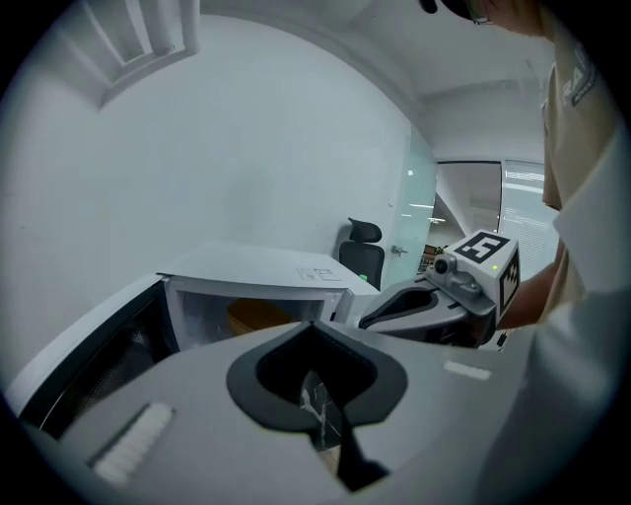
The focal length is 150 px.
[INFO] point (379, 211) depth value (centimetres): 123
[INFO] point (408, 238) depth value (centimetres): 150
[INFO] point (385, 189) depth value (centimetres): 121
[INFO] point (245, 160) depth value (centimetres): 67
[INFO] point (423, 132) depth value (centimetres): 132
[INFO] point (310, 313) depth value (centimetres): 35
